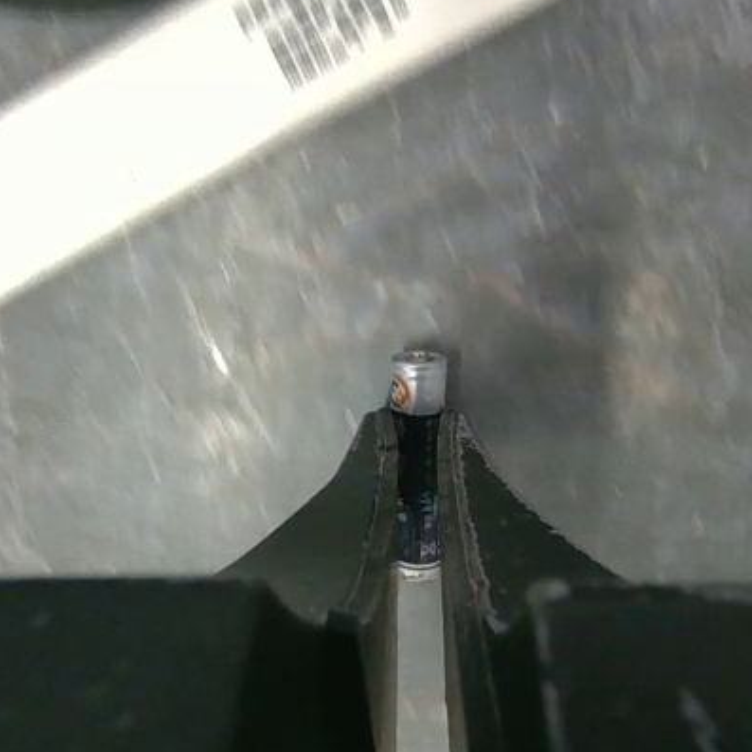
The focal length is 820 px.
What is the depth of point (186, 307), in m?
0.155
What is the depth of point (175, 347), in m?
0.156
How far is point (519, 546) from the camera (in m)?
0.084
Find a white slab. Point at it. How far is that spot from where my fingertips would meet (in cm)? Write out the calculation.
Where the fingertips would meet: at (422, 430), depth: about 14.9 cm
White slab: at (180, 101), depth: about 14.3 cm
Ahead = object depth - fingertip depth = 14.3 - 14.9 = -0.6 cm
Right of the fingertips: about -4.2 cm
Down from the fingertips: about -5.8 cm
Straight-line distance = sqrt(ahead^2 + right^2 + down^2) = sqrt((-0.6)^2 + (-4.2)^2 + (-5.8)^2) = 7.2 cm
